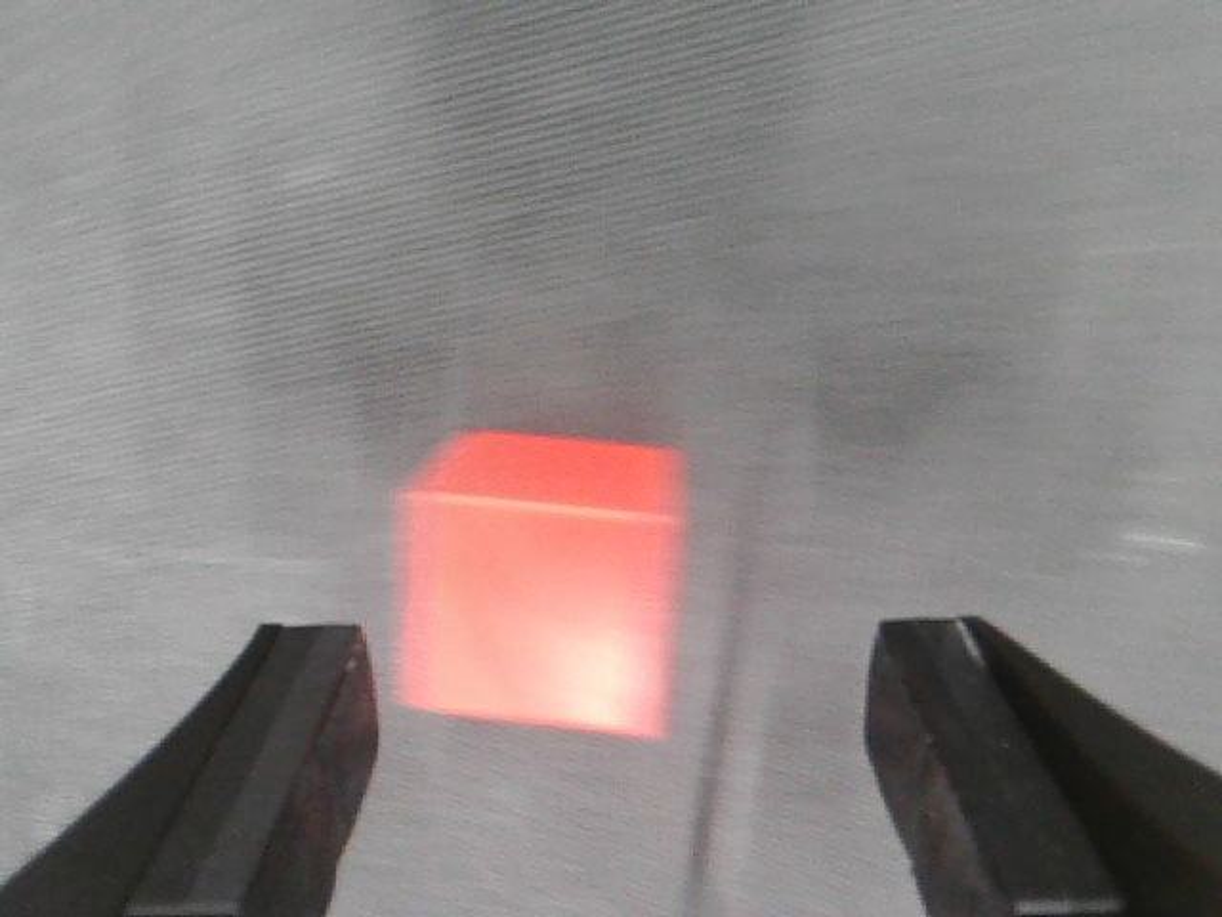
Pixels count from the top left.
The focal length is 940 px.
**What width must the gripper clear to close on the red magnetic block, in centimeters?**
about 4.9 centimeters

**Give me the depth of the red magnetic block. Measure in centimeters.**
about 13.0 centimeters

